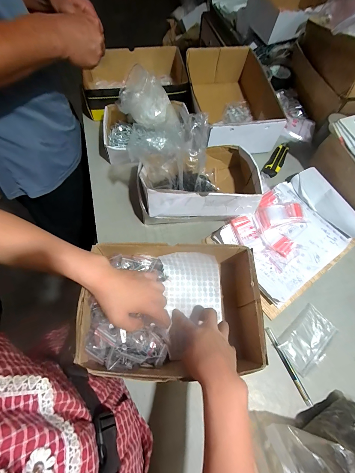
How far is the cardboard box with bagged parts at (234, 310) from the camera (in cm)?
41.8
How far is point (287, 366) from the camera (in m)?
0.424
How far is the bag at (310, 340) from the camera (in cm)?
45.4
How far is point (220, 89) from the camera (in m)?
0.619
